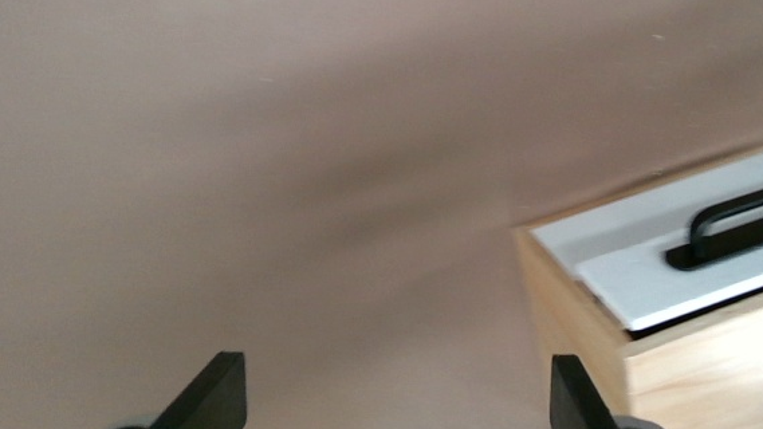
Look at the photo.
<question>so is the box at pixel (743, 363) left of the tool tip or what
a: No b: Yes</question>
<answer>a</answer>
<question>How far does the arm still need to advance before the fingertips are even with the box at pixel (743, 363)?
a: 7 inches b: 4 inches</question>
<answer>a</answer>
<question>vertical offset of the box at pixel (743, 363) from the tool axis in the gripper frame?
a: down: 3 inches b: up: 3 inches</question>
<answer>a</answer>
